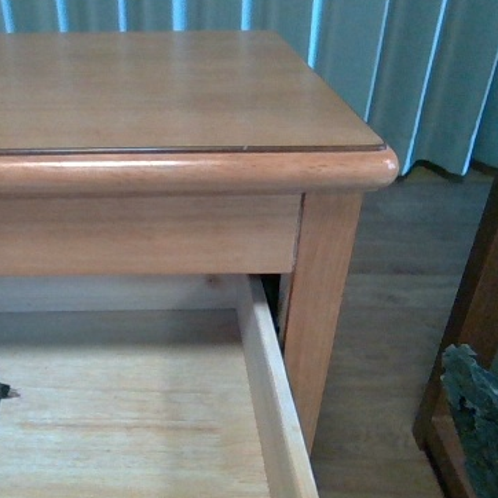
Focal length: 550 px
By how much, and which way, is the drawer seen at 150,450 off to the side of the gripper? Use cm.
=> 2.1 to the left
What distance along the pointing axis separates the jaws from the drawer seen at 150,450? Use cm. Number only.
=> 17.8
in gripper-cam coordinates, is the drawer seen at 150,450 an up move or a down move?
=> down
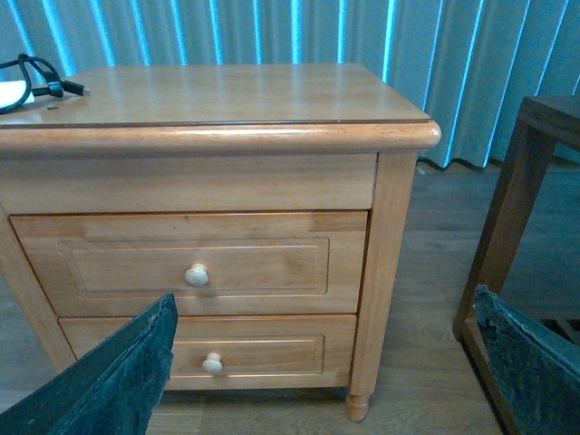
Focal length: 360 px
By how much, and which way, is the drawer knob seen at 196,276 off to the side of the gripper? Use cm.
=> 11.0 to the left
What distance along the pointing axis separates the jaws from the drawer knob seen at 196,276? Use cm. Number only.
=> 22.9
